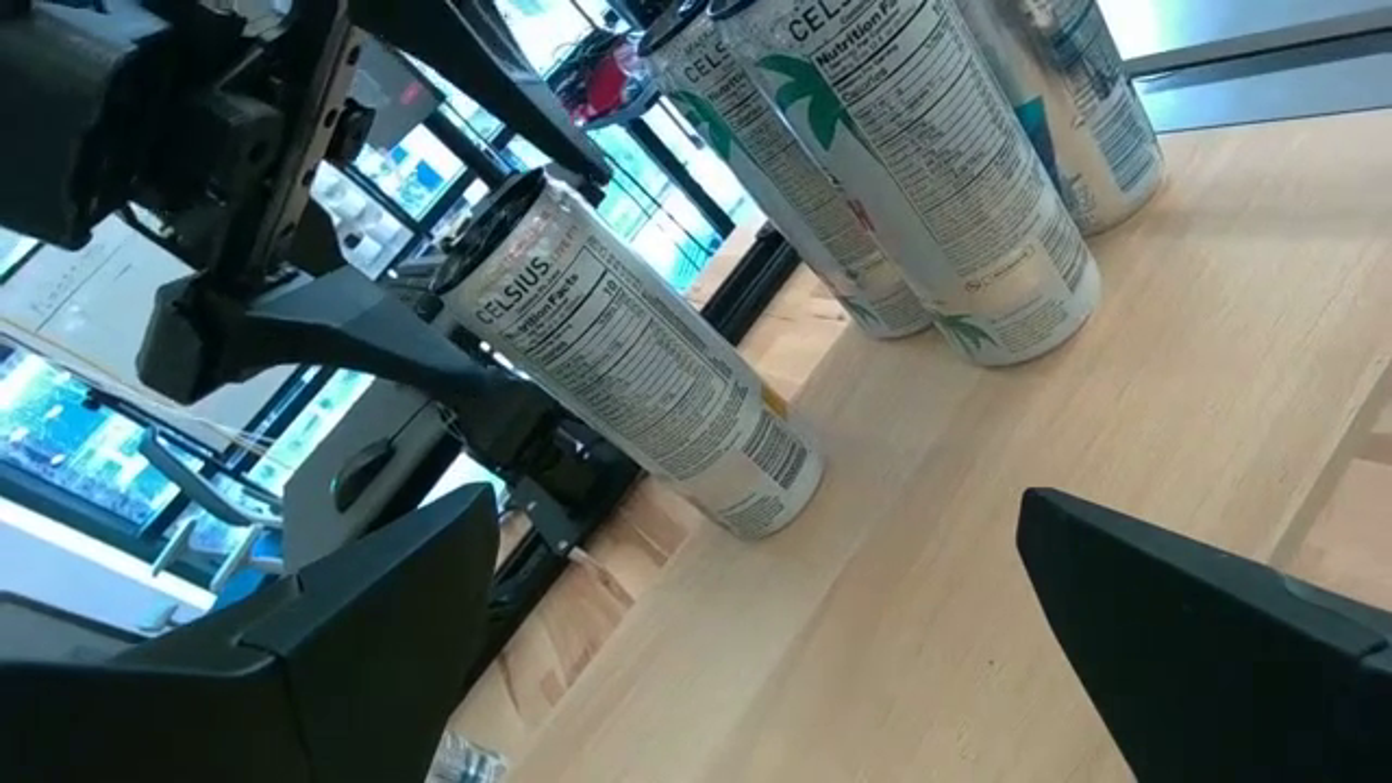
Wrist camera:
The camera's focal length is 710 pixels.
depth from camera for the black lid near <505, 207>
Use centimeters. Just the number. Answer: 22.3
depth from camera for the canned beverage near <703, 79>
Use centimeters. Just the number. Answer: 23.6
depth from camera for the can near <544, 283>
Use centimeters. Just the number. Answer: 21.2
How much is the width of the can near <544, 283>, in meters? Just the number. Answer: 0.053
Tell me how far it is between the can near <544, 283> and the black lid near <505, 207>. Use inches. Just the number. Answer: 1.3
